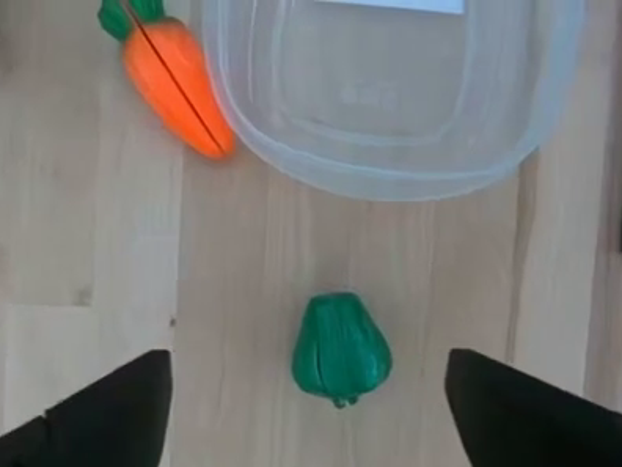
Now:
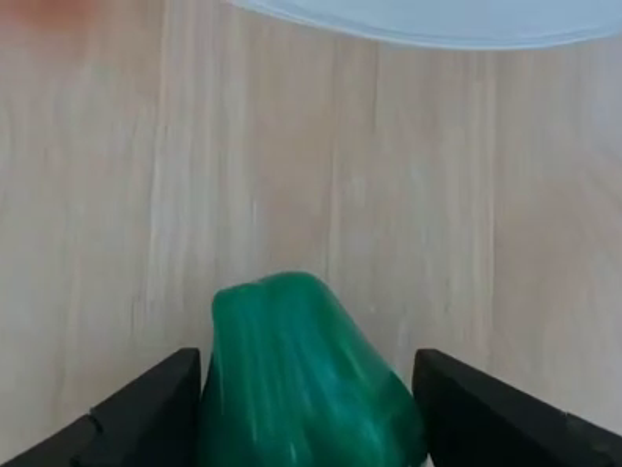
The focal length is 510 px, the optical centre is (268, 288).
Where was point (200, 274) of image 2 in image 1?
[287, 284]
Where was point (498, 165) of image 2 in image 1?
[435, 229]
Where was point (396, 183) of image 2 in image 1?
[382, 239]
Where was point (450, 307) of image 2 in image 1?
[407, 300]
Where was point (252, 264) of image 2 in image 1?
[311, 280]
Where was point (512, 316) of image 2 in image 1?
[439, 304]
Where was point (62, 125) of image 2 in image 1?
[223, 214]
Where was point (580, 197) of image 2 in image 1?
[478, 244]
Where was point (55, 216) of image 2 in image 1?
[222, 257]
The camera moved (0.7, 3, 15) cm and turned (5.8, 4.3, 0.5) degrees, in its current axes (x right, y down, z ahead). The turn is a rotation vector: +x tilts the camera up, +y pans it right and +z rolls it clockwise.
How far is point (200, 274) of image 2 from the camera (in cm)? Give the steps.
Match in image 1: (287, 284)
Lens distortion: small
Without the rotation = (287, 284) rotated by (-5.8, -4.3, -0.5) degrees = (249, 336)
Parallax in y = 336 − 274 = 62 px
Pixels from centre = 336 − 288 = 48 px
Depth = (focal length × move down − pixels from centre × move ahead) ÷ parallax = (510 × 3 − 48 × 15) ÷ 62 = (1530 − 720) ÷ 62 = 810 ÷ 62 = 13.1 cm
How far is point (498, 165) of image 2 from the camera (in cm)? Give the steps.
Match in image 1: (435, 229)
Lens distortion: small
Without the rotation = (435, 229) rotated by (-5.8, -4.3, -0.5) degrees = (392, 280)
Parallax in y = 280 − 165 = 115 px
Pixels from centre = 280 − 288 = -8 px
Depth = (focal length × move down − pixels from centre × move ahead) ÷ parallax = (510 × 3 − (-8) × 15) ÷ 115 = (1530 − (-120)) ÷ 115 = 1650 ÷ 115 = 14.3 cm
